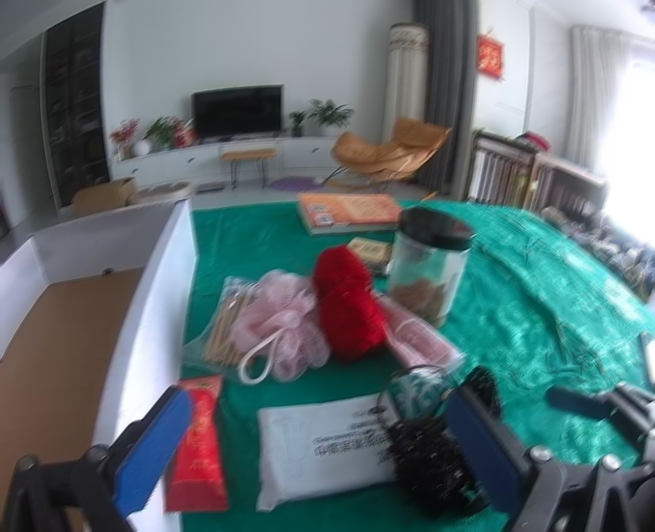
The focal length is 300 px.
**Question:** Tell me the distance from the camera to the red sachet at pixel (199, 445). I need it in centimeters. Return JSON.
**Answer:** {"estimate_cm": 16.5}

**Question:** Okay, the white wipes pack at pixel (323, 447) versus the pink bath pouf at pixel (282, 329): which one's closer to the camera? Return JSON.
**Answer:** {"estimate": "white wipes pack"}

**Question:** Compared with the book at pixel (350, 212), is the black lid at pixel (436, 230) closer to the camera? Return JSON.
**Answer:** {"estimate": true}

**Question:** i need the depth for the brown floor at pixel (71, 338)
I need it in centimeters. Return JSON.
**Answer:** {"estimate_cm": 26.8}

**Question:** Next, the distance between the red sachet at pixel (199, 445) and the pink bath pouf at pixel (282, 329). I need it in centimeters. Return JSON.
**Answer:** {"estimate_cm": 11.8}

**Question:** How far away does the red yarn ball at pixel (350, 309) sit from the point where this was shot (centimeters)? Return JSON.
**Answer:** {"estimate_cm": 26.3}

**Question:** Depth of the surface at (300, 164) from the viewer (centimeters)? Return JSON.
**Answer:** {"estimate_cm": 276.6}

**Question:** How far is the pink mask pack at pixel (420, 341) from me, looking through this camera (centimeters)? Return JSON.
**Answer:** {"estimate_cm": 26.8}

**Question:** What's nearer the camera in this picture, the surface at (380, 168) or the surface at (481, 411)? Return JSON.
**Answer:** {"estimate": "surface at (481, 411)"}

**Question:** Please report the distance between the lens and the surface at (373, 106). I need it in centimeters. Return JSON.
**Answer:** {"estimate_cm": 275.7}

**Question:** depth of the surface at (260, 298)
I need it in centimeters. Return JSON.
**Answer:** {"estimate_cm": 26.4}

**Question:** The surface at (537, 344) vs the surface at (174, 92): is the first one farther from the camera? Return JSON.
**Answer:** {"estimate": false}

